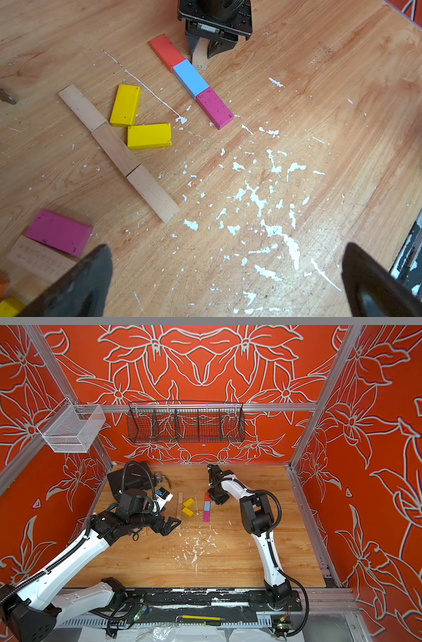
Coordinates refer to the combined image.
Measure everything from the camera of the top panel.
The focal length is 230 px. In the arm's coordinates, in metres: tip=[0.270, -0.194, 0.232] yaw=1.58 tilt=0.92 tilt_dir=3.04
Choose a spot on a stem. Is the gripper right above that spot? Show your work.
Stem: pixel (191, 79)
Going straight down, the gripper lands at: (202, 245)
Error right in the image ≈ -0.028 m
Error up in the image ≈ 0.221 m
Image right, in the arm's axes = (cos(yaw), sin(yaw)) = (cos(1.58), sin(1.58)) = (-0.009, 1.000)
Image up, in the arm's axes = (-sin(yaw), cos(yaw)) = (-1.000, -0.009)
Move = error right × image right + error up × image up = -0.028 × (-0.009, 1.000) + 0.221 × (-1.000, -0.009) = (-0.221, -0.030) m
Target = tip + move = (0.270, -0.194) + (-0.221, -0.030) = (0.049, -0.224) m
Distance to move = √((-0.221)² + (-0.030)²) = 0.223 m
Lined up (within 0.02 m)? 0.223 ≥ 0.02, so no
